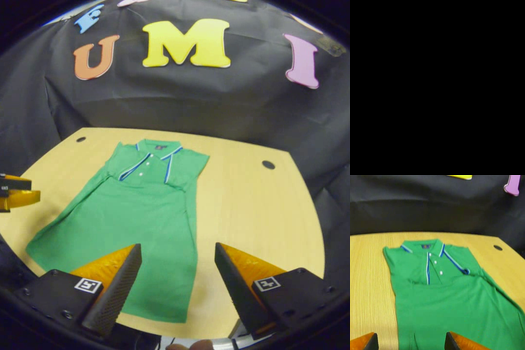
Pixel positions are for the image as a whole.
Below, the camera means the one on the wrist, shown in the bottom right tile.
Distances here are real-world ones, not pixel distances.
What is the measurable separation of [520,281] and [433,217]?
1.560 feet

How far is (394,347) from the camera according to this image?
0.606 feet

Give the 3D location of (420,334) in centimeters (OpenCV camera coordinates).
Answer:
(-2.7, 14.8, 21.6)

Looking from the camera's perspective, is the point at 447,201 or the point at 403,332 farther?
the point at 447,201

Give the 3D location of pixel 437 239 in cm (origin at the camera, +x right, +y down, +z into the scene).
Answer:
(0.1, -10.1, 52.7)

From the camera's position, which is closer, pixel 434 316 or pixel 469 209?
pixel 434 316

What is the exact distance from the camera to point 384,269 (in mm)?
358

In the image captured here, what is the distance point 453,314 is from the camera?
0.269 meters

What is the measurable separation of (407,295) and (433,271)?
11.5cm

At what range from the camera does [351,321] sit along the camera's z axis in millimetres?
204

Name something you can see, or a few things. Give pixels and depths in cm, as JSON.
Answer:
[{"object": "green polo shirt", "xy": [454, 313], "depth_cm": 27.2}]

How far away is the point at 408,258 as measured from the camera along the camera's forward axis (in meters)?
0.408

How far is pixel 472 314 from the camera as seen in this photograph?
0.277m

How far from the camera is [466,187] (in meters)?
0.548

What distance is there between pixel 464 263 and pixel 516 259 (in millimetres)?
326

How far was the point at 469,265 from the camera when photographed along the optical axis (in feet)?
1.442

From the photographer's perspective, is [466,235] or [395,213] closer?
[395,213]

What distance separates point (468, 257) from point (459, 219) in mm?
279
